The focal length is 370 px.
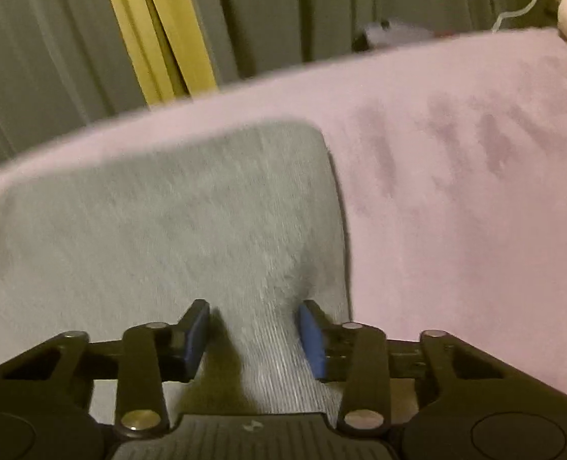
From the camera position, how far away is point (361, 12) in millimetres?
1021

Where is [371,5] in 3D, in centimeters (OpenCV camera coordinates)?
(28.5, -68.8, 100.6)

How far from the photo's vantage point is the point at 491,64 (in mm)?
372

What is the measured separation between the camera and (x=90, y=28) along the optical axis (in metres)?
0.884

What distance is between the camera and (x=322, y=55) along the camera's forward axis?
110.3cm

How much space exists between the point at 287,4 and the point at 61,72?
71.5 centimetres

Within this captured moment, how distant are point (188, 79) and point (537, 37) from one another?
946mm

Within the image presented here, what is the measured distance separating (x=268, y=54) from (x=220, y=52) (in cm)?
15.1

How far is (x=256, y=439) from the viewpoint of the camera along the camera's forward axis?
0.179 ft

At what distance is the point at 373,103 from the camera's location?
36.5 centimetres

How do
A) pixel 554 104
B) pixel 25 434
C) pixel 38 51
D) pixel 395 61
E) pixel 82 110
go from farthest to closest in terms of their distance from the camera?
1. pixel 82 110
2. pixel 38 51
3. pixel 395 61
4. pixel 554 104
5. pixel 25 434

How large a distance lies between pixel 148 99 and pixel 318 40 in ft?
1.810

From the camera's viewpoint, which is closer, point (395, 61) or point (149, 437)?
point (149, 437)

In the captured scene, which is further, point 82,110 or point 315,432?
point 82,110

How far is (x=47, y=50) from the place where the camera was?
0.890 m

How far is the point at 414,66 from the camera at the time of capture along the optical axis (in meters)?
0.407

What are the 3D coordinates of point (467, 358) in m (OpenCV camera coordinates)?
(0.044, 0.031, 0.079)
